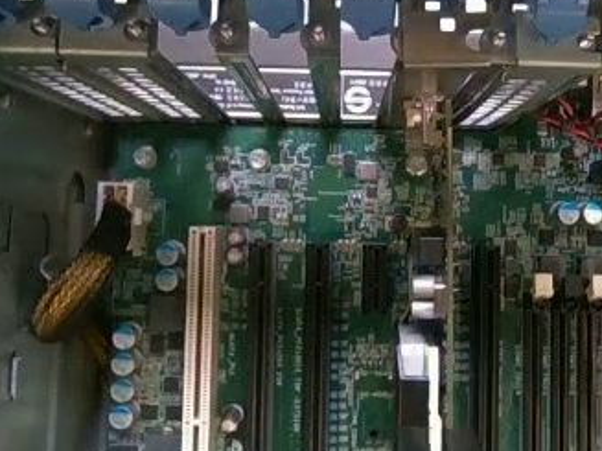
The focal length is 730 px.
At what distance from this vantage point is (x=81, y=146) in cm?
25.9

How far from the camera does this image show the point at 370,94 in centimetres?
21.1

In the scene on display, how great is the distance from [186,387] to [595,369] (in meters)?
0.147

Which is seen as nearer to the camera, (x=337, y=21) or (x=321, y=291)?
(x=337, y=21)

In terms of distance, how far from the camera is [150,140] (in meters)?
0.274

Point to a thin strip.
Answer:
(448, 256)

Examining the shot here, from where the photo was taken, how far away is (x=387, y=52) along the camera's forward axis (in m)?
0.161

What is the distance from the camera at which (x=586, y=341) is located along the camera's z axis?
0.262 metres

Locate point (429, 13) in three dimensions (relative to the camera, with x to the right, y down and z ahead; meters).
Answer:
(0.029, -0.047, 0.157)

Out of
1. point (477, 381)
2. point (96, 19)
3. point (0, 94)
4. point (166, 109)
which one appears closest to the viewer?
point (96, 19)

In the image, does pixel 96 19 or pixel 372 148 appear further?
pixel 372 148

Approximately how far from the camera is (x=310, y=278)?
268 millimetres

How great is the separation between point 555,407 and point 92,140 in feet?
0.635

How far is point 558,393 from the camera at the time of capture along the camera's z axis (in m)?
0.262

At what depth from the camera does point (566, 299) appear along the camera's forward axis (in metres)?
0.251

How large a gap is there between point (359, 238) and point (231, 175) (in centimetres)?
5.3

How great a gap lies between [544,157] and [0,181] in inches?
7.18

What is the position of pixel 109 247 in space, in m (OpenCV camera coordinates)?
(-0.053, 0.006, 0.211)
